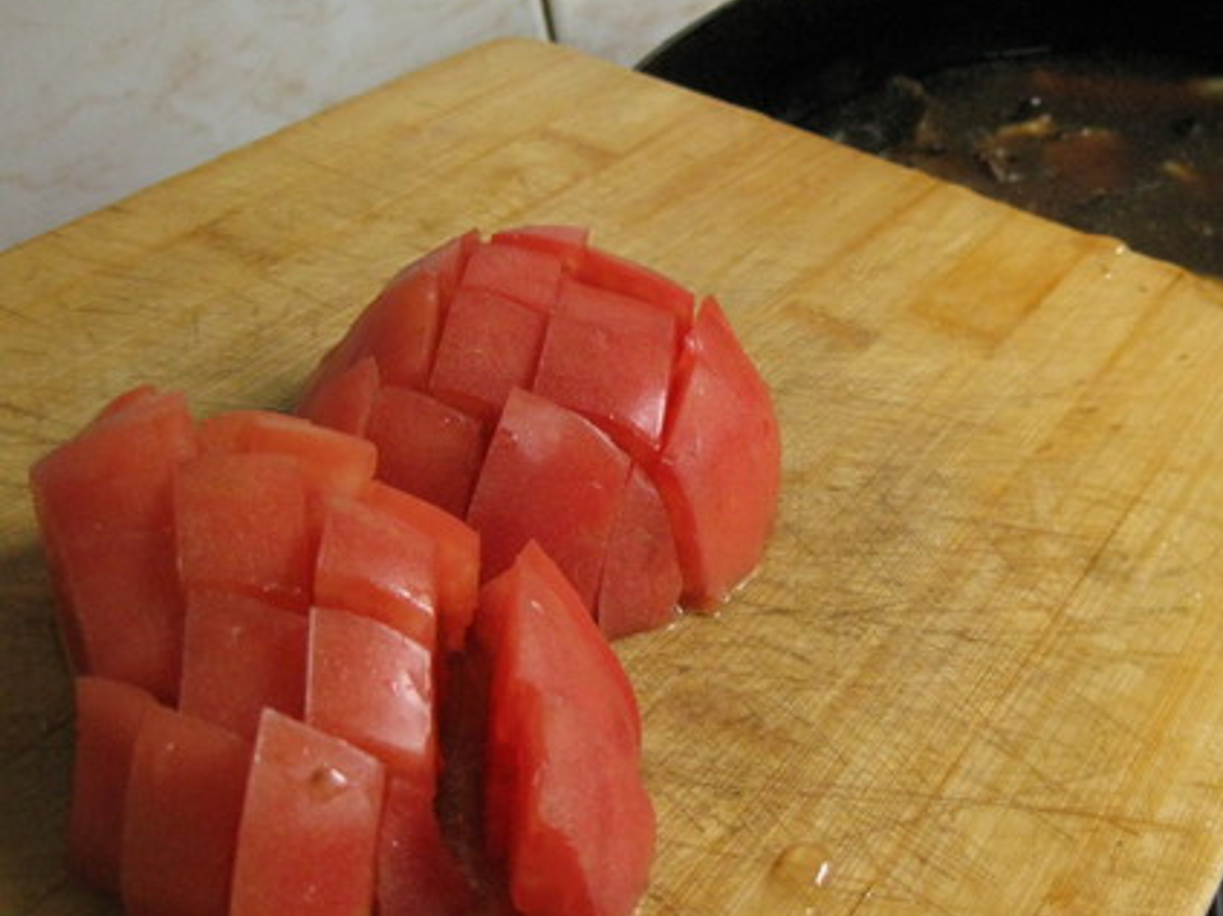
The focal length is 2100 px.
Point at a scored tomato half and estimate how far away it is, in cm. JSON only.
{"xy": [602, 388], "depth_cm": 34.2}
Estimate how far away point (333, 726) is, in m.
0.297
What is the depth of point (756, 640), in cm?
34.9
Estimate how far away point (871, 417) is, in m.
0.383
